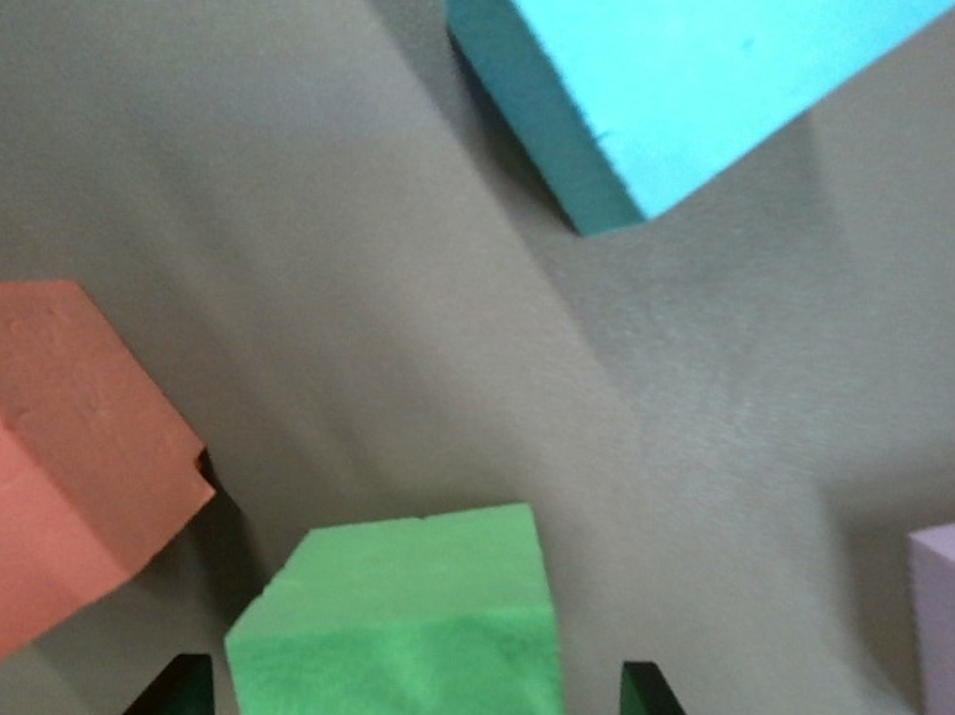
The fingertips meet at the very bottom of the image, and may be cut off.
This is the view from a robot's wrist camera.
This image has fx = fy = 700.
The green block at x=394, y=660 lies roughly 0.05 m from the fingertips.
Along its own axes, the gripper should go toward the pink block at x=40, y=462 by 0.06 m left and 0.06 m up.
